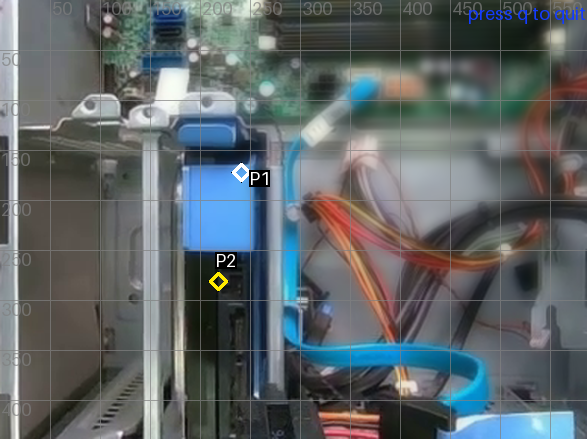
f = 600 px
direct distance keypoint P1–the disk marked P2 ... 0.035 m
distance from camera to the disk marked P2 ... 0.187 m
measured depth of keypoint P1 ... 0.181 m
